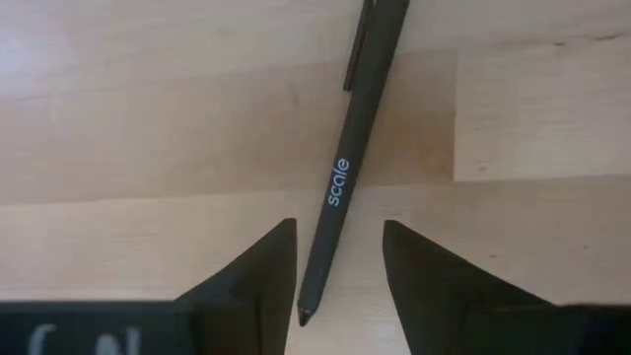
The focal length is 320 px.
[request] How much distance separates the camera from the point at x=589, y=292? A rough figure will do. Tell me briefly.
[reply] The estimated depth of the point at x=589, y=292 from the camera is 13 cm.
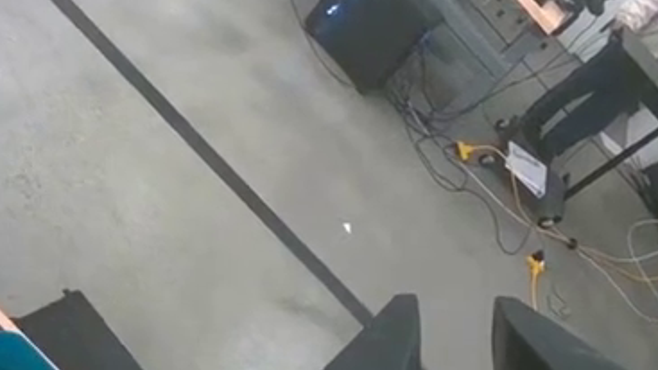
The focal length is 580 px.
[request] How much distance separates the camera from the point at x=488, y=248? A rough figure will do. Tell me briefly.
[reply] The estimated depth of the point at x=488, y=248 from the camera is 281 cm.
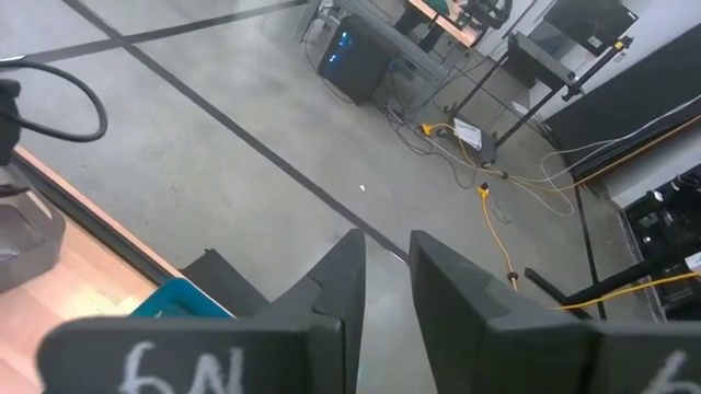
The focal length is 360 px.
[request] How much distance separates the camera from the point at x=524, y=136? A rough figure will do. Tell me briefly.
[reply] The estimated depth of the point at x=524, y=136 from the camera is 427 cm.
